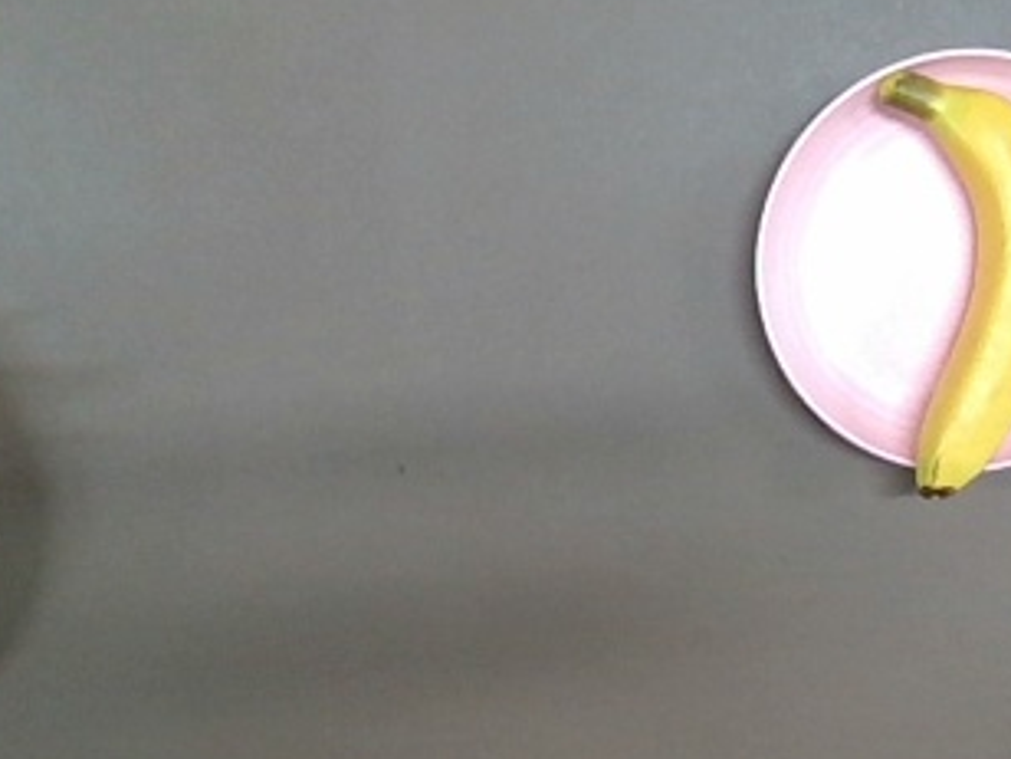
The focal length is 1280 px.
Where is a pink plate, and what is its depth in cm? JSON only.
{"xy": [864, 228], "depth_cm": 60.9}
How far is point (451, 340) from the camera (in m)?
0.629
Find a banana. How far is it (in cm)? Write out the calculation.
Position in the image: (989, 139)
Opposite edges: (966, 87), (1002, 440)
Span in the image = √((1002 - 966)² + (440 - 87)²) = 355 px
Actual span ≈ 16.0 cm
Distance from the camera = focal length × actual span / span in the image = 1280 × 16.0 / 355 = 57.7 cm
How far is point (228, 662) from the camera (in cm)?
65.9
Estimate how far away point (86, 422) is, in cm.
63.9
